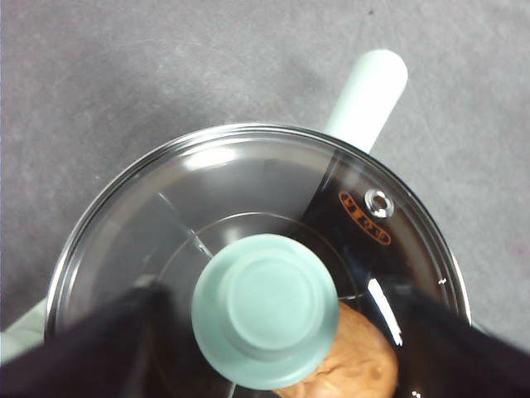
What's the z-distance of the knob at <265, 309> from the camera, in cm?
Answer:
10.3cm
